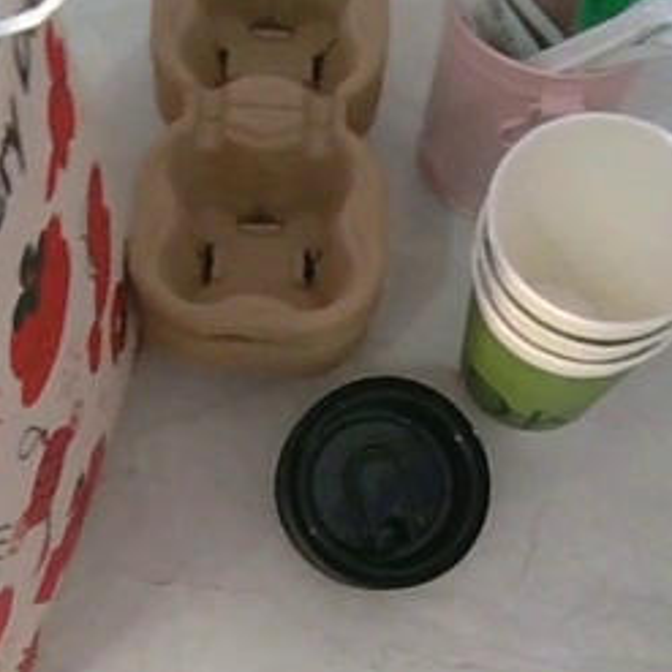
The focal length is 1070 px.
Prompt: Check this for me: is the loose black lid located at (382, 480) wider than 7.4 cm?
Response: yes

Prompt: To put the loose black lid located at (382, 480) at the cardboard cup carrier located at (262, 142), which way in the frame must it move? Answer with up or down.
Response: up

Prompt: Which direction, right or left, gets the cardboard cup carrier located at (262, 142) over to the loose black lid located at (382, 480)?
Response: right

